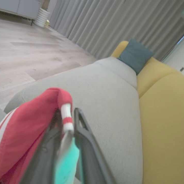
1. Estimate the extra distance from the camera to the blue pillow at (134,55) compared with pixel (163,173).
~1.97 m.
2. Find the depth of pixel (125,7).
~3.11 m.
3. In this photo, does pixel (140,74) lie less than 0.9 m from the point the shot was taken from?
No.
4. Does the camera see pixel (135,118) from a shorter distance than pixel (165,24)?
Yes.
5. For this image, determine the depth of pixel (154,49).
~3.20 m.
